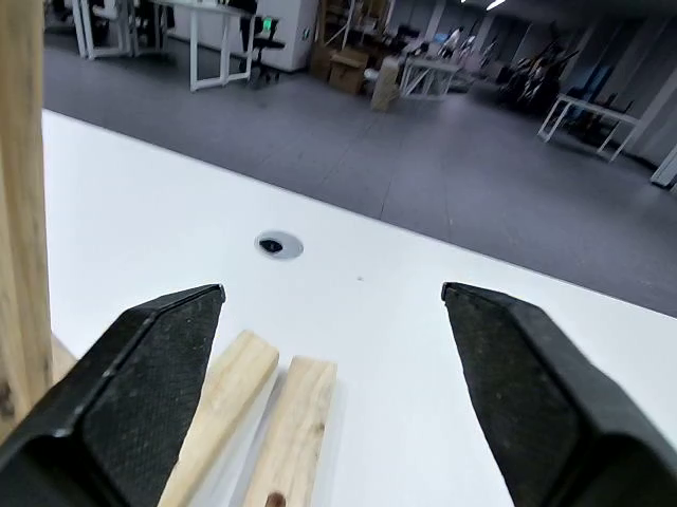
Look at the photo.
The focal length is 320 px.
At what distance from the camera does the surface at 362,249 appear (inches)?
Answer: About 13.8 inches from the camera.
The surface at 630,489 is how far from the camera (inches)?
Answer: Roughly 1.7 inches.
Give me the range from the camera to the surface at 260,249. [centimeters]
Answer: 31.4 centimeters, roughly.
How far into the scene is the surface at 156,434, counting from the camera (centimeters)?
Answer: Around 6.4 centimeters.
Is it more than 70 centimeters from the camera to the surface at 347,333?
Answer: no
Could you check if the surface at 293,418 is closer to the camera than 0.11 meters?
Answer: no
